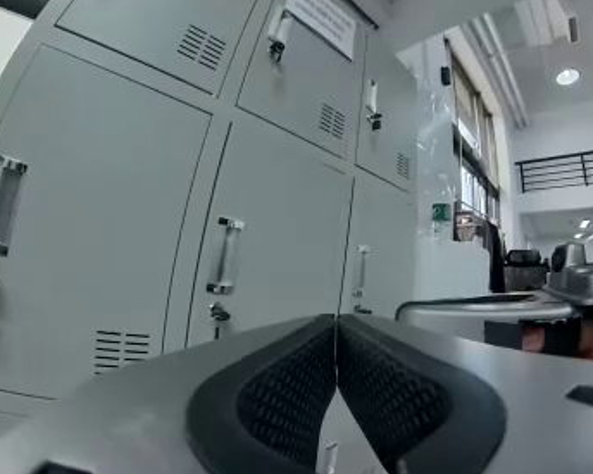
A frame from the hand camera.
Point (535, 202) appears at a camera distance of 4.02 m.
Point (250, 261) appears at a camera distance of 0.40 m.
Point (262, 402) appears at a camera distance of 0.07 m.
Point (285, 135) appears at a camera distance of 0.43 m.
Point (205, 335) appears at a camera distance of 0.36 m.
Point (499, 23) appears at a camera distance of 2.61 m.
